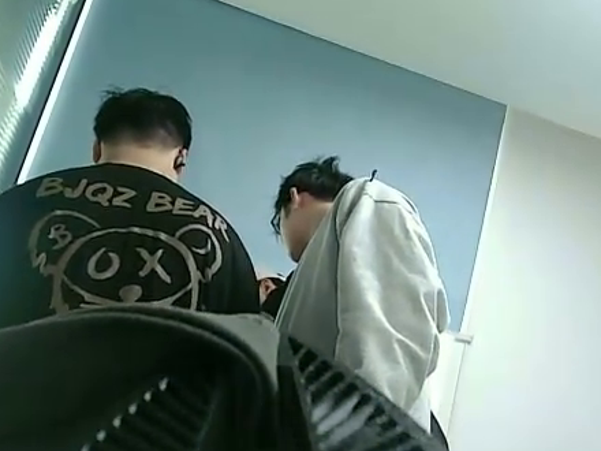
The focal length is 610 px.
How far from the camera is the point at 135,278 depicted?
0.85 meters

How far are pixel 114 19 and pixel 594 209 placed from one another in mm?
1920

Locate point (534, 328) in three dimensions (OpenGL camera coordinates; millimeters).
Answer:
(891, -393, -2333)

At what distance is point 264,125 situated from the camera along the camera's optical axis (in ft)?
7.15

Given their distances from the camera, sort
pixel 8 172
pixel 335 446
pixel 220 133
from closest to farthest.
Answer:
pixel 335 446
pixel 8 172
pixel 220 133

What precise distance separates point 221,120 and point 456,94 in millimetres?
876

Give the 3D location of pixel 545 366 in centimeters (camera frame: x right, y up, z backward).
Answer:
(93.0, -53.7, -232.1)

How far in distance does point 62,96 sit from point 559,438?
2161mm

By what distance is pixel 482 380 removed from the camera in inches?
89.60

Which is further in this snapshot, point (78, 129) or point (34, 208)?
point (78, 129)

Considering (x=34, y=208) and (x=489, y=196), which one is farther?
(x=489, y=196)

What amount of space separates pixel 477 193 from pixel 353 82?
61.1cm

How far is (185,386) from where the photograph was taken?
110 millimetres

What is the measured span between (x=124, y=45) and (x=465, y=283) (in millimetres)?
1455

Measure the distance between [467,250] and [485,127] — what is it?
468 mm

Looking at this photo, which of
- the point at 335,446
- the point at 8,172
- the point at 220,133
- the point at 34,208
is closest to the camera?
the point at 335,446

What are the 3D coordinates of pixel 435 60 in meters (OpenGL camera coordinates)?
(0.470, 0.573, -2.184)

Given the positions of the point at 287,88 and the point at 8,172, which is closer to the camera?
the point at 8,172

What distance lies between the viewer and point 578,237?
240.4 cm

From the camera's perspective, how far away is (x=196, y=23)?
218.7 centimetres

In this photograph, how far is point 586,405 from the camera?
7.634 ft

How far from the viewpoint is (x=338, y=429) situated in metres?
0.10

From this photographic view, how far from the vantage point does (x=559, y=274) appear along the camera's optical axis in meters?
2.38
